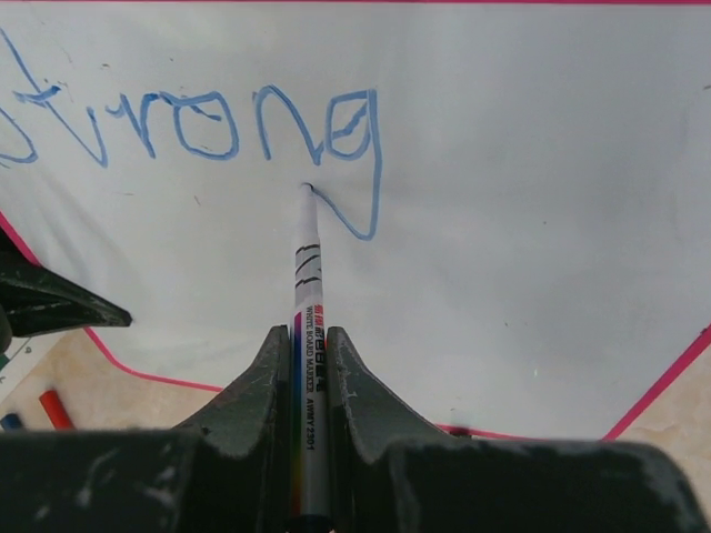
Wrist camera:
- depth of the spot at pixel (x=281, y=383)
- Approximately 0.099 m.
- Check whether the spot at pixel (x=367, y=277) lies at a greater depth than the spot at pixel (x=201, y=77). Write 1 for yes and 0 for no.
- 1
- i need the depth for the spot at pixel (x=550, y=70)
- Approximately 0.148 m.
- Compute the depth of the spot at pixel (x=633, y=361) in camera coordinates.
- Approximately 0.249 m.
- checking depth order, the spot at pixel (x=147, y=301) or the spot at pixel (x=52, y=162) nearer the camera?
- The spot at pixel (x=52, y=162).
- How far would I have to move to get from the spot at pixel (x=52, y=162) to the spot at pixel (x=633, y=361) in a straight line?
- Approximately 0.296 m.
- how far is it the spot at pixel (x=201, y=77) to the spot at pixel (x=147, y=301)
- Approximately 0.162 m.
